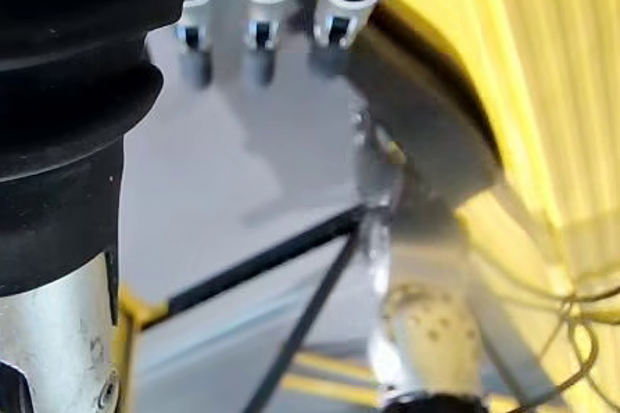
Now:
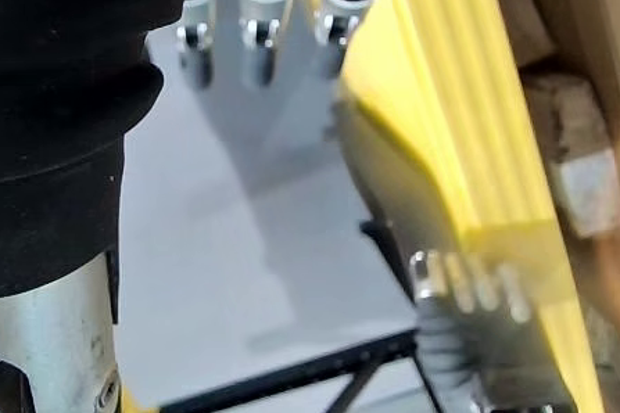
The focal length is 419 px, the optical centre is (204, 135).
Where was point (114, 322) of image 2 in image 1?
on the gripper
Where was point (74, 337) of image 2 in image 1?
on the gripper
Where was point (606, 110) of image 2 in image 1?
out of view
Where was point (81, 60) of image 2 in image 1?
on the gripper
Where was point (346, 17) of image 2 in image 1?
on the gripper
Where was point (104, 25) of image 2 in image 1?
on the gripper
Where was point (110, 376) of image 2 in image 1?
on the gripper
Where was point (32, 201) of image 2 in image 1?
on the gripper
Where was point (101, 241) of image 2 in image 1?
on the gripper
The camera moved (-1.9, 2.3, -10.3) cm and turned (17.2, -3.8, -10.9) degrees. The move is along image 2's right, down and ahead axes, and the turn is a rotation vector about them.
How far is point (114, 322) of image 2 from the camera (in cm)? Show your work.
In image 1: it moves with the camera, so can't triangulate
Depth by eye ≈ 10.2 cm
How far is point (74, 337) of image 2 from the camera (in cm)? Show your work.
In image 1: it moves with the camera, so can't triangulate
Depth by eye ≈ 9.0 cm
